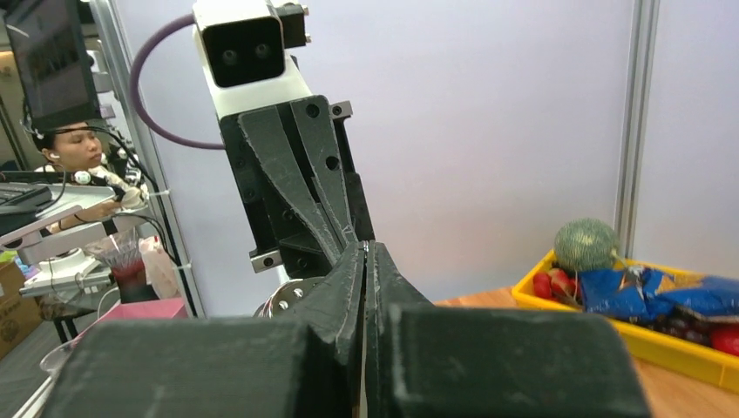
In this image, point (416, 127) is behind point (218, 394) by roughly 741 millimetres.
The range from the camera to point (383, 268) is 111 millimetres.
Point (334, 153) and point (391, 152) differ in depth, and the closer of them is point (334, 153).
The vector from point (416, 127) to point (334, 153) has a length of 599 millimetres.
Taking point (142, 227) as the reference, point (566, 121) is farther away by 112 millimetres.
